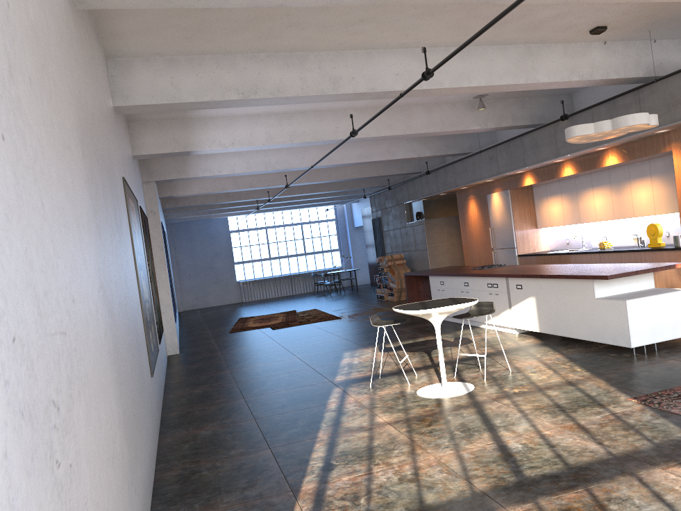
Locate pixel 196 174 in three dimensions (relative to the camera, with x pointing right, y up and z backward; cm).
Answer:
(-288, 162, -1250)

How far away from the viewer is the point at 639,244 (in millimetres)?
10262

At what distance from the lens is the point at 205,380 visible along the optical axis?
907cm

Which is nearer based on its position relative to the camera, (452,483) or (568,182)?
(452,483)

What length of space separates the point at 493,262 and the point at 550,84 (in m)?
6.21

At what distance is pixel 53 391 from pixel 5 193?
62 cm

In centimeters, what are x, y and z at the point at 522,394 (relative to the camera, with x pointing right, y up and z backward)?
(180, -138, -598)

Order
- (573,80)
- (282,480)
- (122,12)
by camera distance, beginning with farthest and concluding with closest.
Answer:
(573,80)
(122,12)
(282,480)

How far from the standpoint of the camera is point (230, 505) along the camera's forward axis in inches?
168

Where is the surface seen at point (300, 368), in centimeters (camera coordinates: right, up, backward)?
(-59, -166, -903)

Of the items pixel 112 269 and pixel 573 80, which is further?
pixel 573 80

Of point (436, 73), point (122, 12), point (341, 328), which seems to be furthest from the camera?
point (341, 328)

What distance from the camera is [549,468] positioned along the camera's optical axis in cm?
408

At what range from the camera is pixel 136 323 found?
5549mm

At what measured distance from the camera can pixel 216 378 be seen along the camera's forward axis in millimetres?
9166

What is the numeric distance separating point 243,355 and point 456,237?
25.5 ft

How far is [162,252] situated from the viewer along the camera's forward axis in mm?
12397

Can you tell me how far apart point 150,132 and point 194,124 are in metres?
0.66

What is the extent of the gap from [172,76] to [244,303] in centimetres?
1867

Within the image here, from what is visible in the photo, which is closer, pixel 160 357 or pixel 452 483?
pixel 452 483

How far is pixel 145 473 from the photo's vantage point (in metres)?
4.41

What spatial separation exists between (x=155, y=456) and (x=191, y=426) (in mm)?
964

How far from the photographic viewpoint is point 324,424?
5918mm
